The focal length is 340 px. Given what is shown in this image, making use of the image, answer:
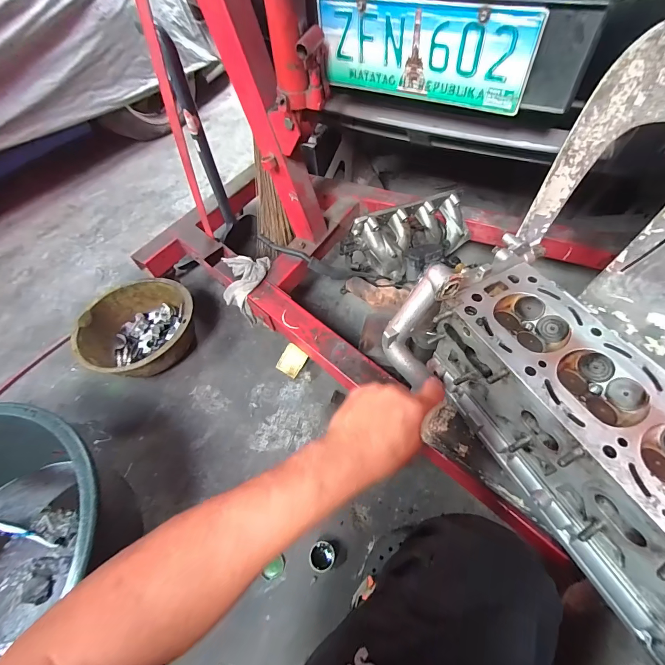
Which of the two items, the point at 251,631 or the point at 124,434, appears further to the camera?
the point at 124,434

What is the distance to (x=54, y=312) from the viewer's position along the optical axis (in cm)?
123.8

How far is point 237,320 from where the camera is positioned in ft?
3.618

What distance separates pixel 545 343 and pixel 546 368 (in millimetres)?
42

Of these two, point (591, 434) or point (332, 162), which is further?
point (332, 162)

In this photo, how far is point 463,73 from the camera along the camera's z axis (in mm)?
546

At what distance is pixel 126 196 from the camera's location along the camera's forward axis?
161.7 centimetres

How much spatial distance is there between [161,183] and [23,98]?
52.0cm

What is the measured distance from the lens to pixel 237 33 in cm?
62.9

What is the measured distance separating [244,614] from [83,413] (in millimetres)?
678

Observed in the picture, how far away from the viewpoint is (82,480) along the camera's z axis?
2.047 feet

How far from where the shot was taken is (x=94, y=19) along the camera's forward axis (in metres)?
1.367

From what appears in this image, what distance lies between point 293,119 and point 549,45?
1.515 feet

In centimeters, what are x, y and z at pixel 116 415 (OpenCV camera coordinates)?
(-60.1, 22.9, 99.4)

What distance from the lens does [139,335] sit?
1.079 metres

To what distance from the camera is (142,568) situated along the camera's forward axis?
0.801 feet

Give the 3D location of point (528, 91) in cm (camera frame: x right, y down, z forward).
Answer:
(32.2, -39.4, 52.1)

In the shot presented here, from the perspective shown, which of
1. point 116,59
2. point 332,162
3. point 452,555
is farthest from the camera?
point 116,59

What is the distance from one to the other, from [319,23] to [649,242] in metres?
0.662

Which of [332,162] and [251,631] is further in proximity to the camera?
[332,162]

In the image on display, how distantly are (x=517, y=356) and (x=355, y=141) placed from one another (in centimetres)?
105.0

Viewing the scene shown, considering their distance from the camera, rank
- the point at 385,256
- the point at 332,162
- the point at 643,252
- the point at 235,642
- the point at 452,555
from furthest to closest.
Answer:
1. the point at 332,162
2. the point at 385,256
3. the point at 235,642
4. the point at 643,252
5. the point at 452,555

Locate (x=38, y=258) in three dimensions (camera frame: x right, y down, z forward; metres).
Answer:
(-1.139, -0.294, 1.373)
